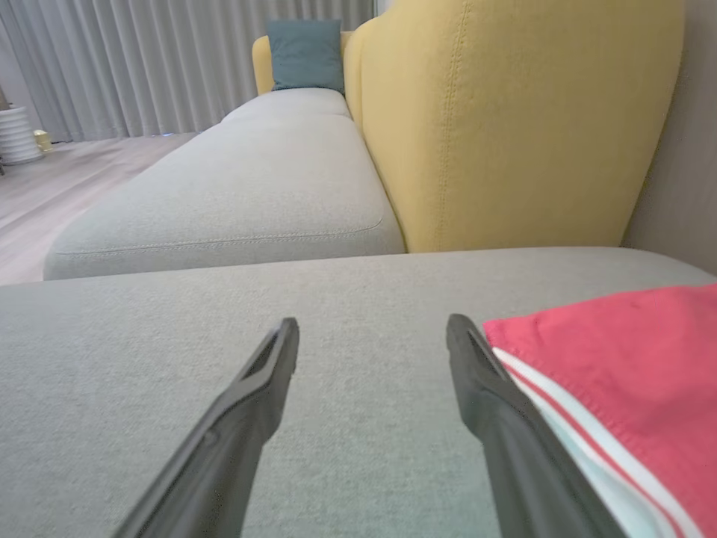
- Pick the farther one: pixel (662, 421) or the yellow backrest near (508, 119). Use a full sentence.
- In this photo, of pixel (662, 421) and the yellow backrest near (508, 119), the more distant one is the yellow backrest near (508, 119).
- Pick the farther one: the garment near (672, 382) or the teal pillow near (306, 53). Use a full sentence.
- In this photo, of the garment near (672, 382) and the teal pillow near (306, 53), the more distant one is the teal pillow.
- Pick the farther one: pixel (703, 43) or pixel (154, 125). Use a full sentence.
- In this photo, of pixel (703, 43) and pixel (154, 125), the more distant one is pixel (154, 125).
